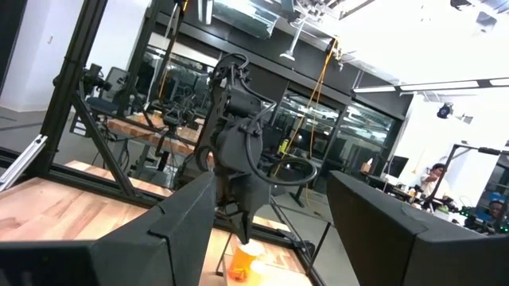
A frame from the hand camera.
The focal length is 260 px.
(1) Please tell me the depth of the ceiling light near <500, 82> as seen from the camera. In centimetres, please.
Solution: About 331.1 centimetres
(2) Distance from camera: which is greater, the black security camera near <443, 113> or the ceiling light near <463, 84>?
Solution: The black security camera
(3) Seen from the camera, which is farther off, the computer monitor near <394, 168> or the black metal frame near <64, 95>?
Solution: The computer monitor
